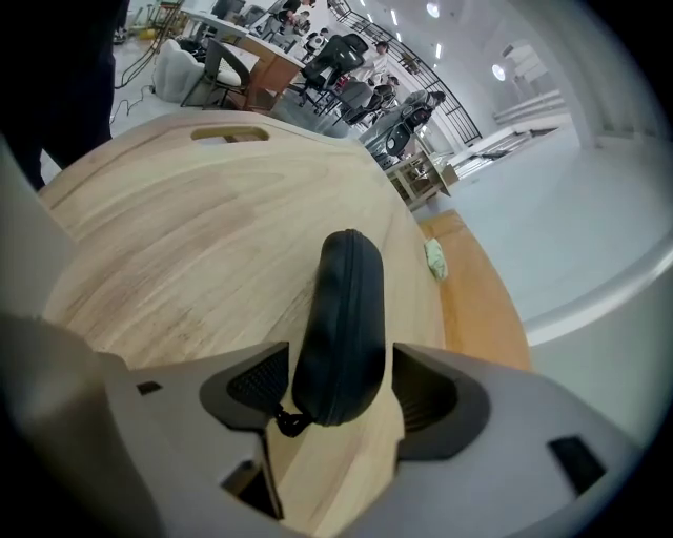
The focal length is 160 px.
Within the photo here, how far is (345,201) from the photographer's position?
0.892 ft

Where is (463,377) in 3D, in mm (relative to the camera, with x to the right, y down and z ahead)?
(54, 48, 48)

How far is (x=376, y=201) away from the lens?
0.401 metres

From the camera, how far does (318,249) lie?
0.179 m

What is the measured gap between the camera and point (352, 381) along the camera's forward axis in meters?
0.085

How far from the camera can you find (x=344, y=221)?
243 mm

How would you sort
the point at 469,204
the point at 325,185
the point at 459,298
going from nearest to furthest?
the point at 325,185
the point at 459,298
the point at 469,204

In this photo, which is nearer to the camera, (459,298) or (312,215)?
(312,215)

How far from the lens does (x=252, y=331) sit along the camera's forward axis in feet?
0.333

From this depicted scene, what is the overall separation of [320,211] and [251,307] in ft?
0.490

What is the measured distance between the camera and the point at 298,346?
0.121 m

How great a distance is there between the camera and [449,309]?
20.83 inches

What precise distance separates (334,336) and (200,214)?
5.32 inches

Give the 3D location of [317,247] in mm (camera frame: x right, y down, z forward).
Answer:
(-22, -19, 179)

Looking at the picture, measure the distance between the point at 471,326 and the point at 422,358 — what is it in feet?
1.832

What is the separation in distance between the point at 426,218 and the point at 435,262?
1.064 metres

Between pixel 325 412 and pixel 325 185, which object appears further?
pixel 325 185
